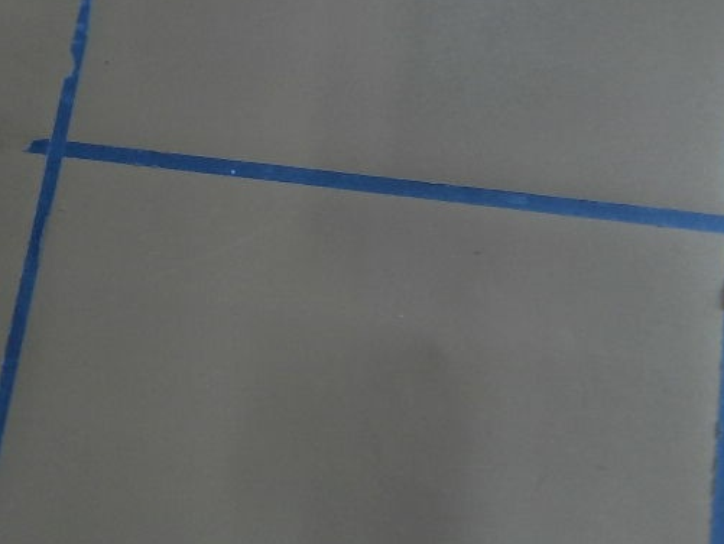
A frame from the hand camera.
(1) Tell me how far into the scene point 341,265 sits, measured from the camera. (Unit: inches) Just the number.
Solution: 15.2
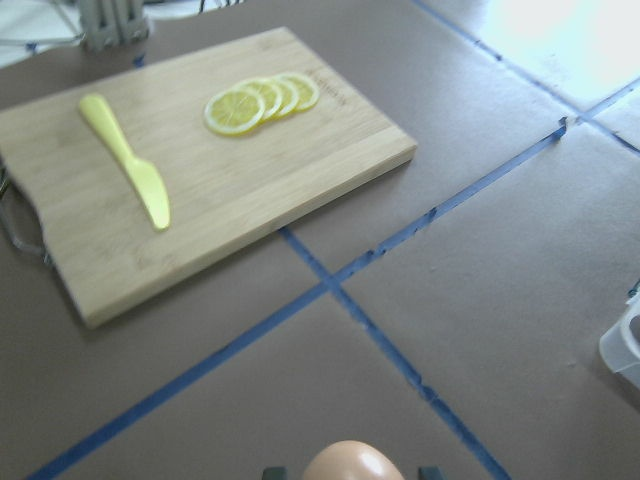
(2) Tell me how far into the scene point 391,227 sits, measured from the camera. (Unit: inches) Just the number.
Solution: 17.4
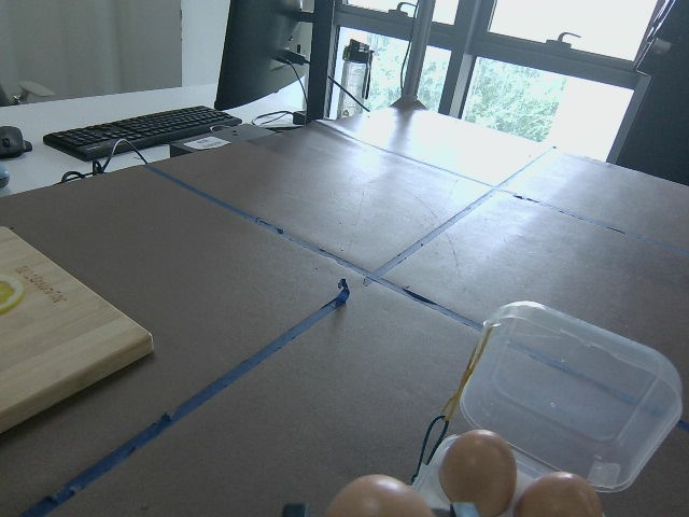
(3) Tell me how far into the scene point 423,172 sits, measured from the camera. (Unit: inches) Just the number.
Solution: 34.6
